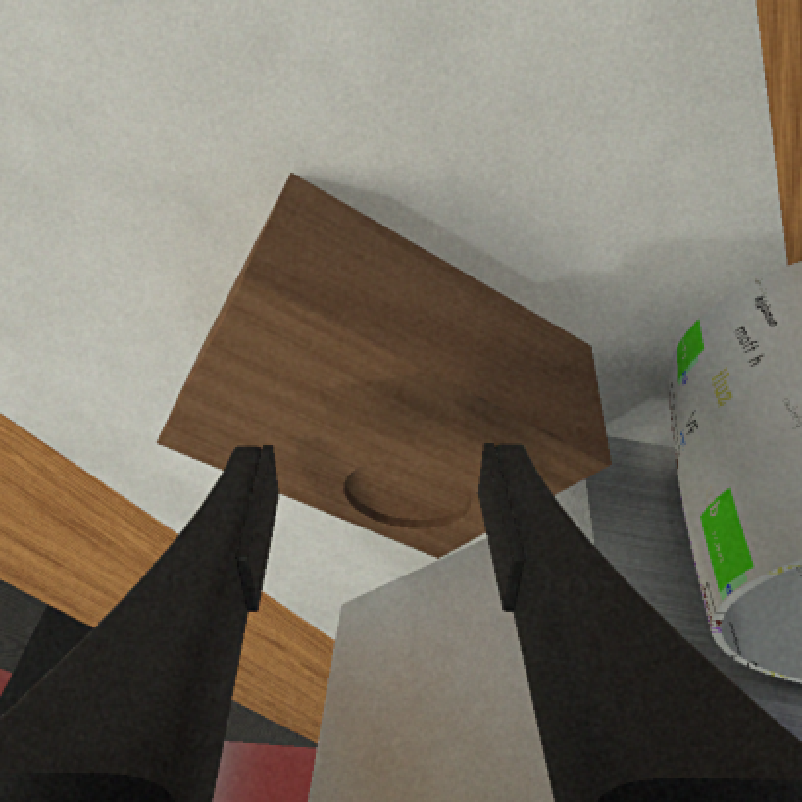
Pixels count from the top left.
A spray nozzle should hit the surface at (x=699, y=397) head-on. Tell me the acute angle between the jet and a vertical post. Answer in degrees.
84 deg.

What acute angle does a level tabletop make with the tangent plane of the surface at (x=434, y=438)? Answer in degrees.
0 deg.

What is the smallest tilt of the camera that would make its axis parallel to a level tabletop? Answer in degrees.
40 deg.

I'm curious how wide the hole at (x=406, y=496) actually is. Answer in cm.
4 cm.

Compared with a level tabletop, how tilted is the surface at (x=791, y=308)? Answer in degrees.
83 deg.

